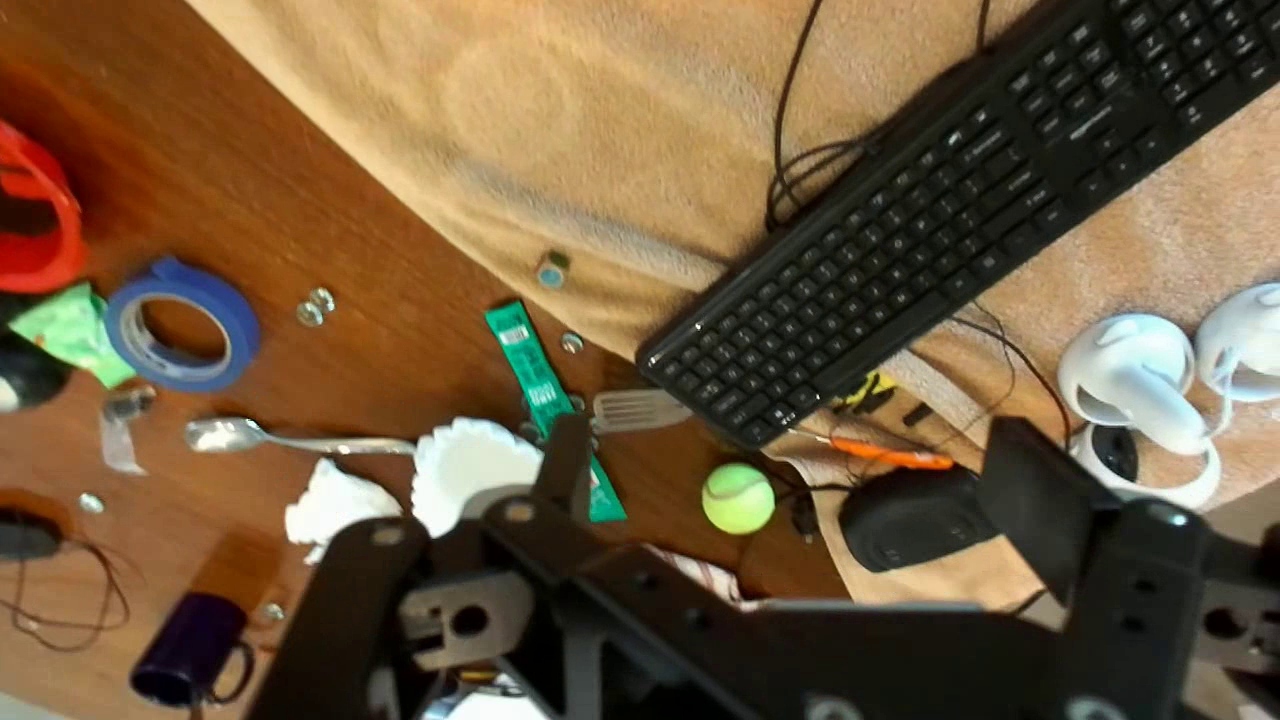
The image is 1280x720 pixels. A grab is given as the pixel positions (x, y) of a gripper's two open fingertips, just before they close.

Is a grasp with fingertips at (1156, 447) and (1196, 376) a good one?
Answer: Yes

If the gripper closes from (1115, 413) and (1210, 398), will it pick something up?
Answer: Yes

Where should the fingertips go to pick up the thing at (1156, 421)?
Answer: [[1134, 443], [1194, 382]]

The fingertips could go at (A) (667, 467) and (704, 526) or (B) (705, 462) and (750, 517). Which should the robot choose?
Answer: B

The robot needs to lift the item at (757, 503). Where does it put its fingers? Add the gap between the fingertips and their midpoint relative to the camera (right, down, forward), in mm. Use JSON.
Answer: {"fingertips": [[693, 499], [780, 477]], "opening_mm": 84, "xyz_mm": [83, 115, 671]}

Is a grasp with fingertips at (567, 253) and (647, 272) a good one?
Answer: No

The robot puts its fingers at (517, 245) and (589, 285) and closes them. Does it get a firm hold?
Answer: Yes

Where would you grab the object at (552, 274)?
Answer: [[525, 256], [580, 275]]

